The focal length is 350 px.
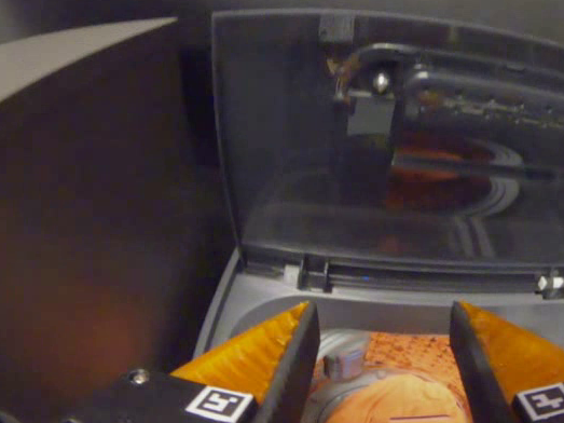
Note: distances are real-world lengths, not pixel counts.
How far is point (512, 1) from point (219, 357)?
301 mm

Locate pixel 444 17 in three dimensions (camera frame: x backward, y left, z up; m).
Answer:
(-0.197, -0.107, 0.160)

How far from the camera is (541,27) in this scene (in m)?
0.179

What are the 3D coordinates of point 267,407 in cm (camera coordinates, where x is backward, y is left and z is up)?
(-8.1, 0.9, -5.9)

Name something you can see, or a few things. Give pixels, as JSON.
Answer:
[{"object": "orange garment", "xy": [402, 421]}, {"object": "drum", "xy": [343, 356]}, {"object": "tall brown panel", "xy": [41, 243]}]

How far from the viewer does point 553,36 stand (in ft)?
0.595

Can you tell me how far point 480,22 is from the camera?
0.192 metres

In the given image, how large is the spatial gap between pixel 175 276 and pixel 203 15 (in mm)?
219

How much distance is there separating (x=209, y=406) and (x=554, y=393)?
0.082 meters

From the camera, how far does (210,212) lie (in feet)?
1.049

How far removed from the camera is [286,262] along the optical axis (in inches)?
10.36

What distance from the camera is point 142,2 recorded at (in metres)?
0.220

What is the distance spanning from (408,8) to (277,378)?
25.6 cm

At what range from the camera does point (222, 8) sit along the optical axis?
0.219 meters

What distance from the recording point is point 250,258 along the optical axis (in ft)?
0.894
